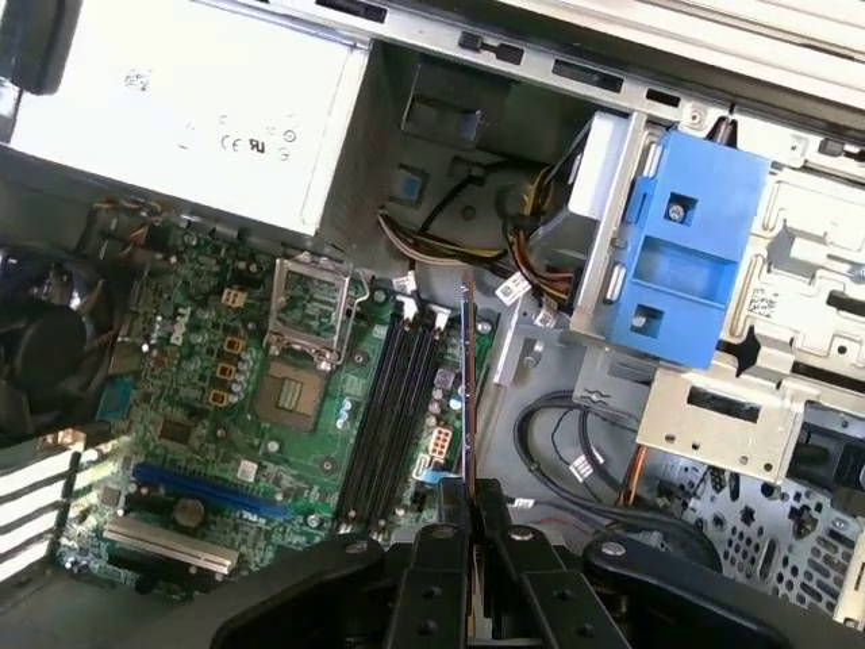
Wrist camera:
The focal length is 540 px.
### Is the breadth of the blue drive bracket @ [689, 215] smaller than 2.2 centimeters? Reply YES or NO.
NO

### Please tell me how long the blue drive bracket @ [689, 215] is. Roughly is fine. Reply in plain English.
Measured end to end, the blue drive bracket @ [689, 215] is approximately 8 centimeters.

